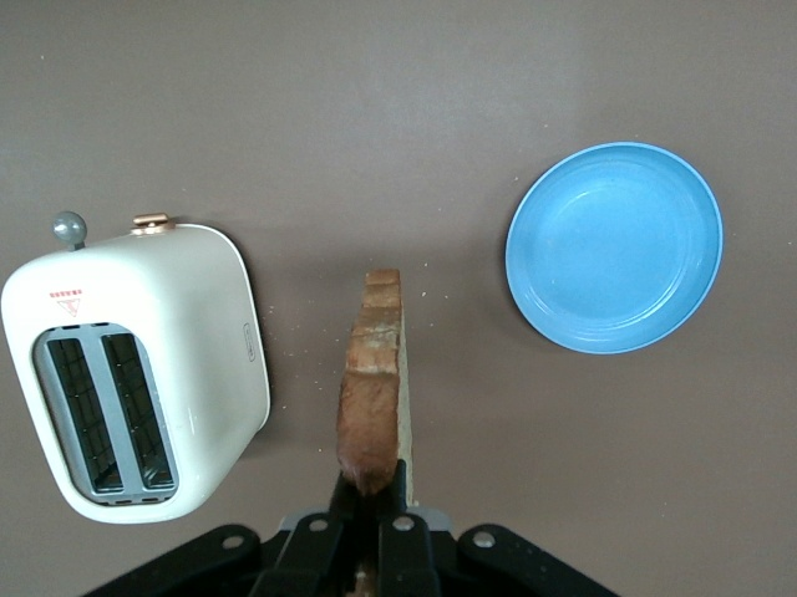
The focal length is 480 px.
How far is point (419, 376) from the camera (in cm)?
51.4
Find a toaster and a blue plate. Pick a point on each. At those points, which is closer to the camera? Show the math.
Toaster: pixel (133, 330), depth ≈ 33.9 cm
Blue plate: pixel (615, 239), depth ≈ 46.1 cm
Depths: 33.9 < 46.1
Answer: toaster
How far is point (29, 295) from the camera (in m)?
0.335
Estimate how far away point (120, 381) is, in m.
0.364
